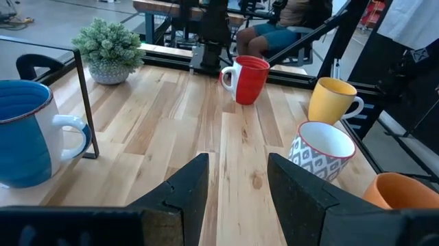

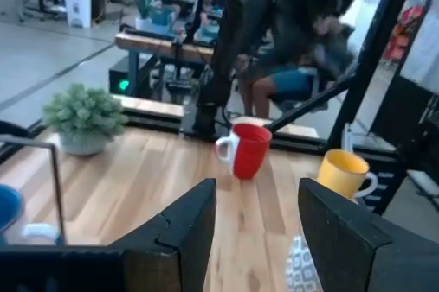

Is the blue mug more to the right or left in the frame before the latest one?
Left.
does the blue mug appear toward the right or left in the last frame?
Left.
